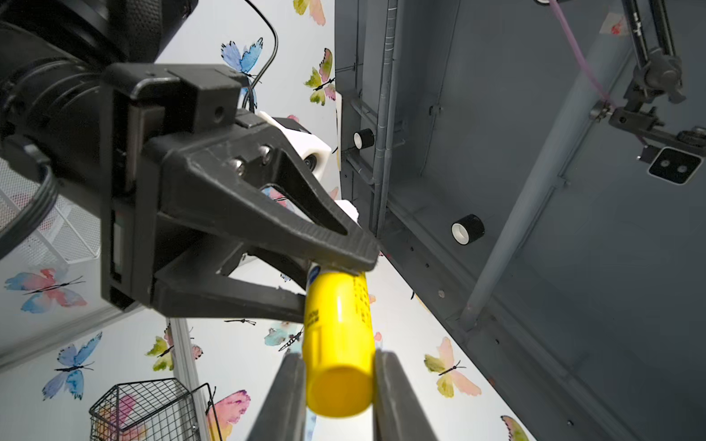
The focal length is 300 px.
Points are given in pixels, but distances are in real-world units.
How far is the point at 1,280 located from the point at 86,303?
0.532 ft

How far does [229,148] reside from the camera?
4.35 inches

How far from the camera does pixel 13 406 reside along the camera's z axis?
1.992 ft

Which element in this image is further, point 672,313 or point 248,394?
point 672,313

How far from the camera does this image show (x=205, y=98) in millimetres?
103

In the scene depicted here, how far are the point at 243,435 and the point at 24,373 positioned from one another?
0.53 meters

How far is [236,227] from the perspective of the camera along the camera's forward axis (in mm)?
101

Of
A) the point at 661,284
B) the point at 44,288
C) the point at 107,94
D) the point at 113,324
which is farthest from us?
the point at 661,284

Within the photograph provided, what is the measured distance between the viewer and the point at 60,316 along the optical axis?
676 mm

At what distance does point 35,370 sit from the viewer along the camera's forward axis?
0.65 meters

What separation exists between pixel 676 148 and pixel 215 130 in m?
0.57

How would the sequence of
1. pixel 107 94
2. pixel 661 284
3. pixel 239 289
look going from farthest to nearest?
pixel 661 284, pixel 239 289, pixel 107 94

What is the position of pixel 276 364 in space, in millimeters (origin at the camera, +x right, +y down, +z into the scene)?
(-176, 302, 694)

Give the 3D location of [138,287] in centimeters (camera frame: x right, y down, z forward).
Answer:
(-8.3, 2.4, 11.2)

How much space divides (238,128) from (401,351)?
699mm

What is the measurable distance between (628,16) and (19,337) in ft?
4.03

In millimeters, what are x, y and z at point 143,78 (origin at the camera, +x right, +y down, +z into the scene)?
(-67, -42, 88)

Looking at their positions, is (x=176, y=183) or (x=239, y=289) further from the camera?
(x=239, y=289)

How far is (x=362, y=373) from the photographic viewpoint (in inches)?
3.45

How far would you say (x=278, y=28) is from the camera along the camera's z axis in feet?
1.95

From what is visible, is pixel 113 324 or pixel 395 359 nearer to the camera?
pixel 395 359

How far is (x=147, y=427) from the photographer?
1.902 ft

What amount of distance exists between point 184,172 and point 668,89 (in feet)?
1.82
